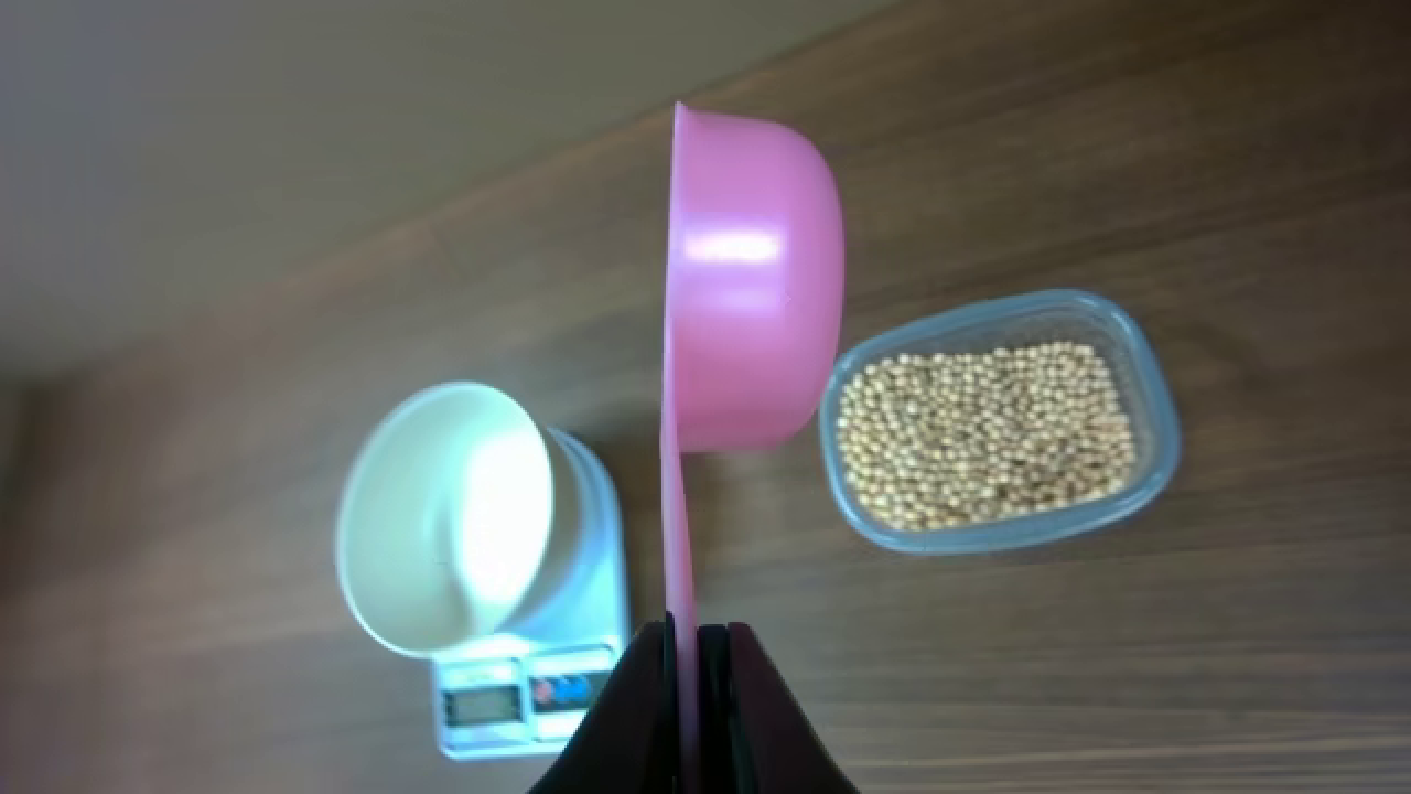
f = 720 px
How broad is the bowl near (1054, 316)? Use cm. Roughly 16.0 centimetres.
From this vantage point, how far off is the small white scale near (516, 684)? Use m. Roughly 0.474 metres.
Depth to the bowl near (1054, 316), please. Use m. Roughly 0.359 metres.
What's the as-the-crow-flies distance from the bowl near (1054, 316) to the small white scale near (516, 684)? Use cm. Roughly 39.7 centimetres.
